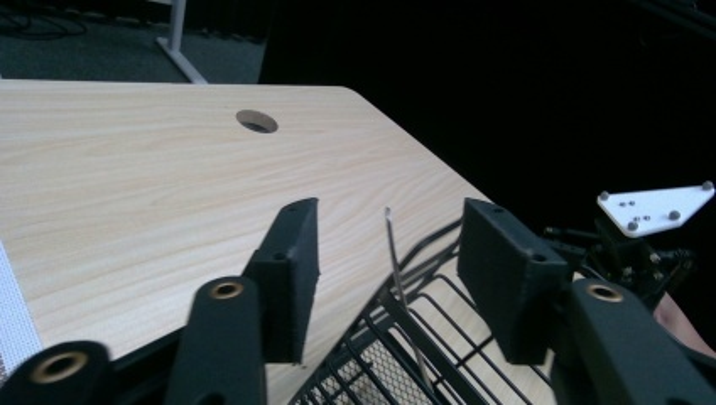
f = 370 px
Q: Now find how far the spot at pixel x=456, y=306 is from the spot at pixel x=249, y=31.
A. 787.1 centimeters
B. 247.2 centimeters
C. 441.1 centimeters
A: B.
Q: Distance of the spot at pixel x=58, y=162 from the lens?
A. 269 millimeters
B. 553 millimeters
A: A.
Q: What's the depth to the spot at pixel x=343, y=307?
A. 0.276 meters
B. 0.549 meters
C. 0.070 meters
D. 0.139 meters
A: A.
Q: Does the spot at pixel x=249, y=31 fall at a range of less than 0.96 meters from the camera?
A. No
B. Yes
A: A.
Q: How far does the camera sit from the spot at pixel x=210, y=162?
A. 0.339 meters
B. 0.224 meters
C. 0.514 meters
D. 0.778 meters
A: A.
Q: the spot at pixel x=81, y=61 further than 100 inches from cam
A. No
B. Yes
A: A.
